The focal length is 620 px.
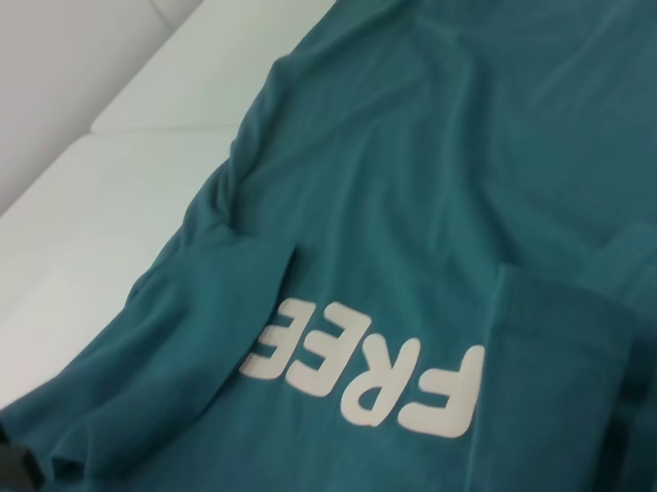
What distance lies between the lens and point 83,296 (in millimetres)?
510

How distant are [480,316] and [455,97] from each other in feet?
0.62

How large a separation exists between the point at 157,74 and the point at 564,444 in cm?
71.2

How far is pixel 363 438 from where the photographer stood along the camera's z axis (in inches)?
11.34

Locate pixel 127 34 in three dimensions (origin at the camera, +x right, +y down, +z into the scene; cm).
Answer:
(-28.3, -29.3, 85.9)

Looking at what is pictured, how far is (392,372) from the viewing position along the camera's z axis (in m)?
0.30

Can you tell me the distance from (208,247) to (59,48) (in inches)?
20.28

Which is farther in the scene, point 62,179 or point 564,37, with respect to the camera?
point 62,179

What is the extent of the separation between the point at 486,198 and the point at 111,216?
0.38 meters

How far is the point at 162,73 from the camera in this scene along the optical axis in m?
0.79

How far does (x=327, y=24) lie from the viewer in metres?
0.62

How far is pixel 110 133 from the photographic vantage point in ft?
2.42

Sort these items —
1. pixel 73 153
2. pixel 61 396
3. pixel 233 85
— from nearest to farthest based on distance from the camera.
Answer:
pixel 61 396
pixel 233 85
pixel 73 153

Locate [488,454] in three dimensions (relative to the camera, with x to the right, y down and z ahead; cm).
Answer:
(5.7, 7.6, 23.1)

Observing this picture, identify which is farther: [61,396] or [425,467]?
[61,396]

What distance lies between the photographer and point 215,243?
0.43 meters

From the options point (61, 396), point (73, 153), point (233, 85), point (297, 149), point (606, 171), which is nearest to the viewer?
point (606, 171)

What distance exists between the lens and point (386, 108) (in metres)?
0.47

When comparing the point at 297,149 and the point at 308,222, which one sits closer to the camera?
the point at 308,222

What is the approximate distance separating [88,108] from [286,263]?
56.9cm

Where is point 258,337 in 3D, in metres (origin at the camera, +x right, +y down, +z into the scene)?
(-0.045, 0.053, 0.368)

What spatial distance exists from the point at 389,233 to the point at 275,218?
10.4 cm

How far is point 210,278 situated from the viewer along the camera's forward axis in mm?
415
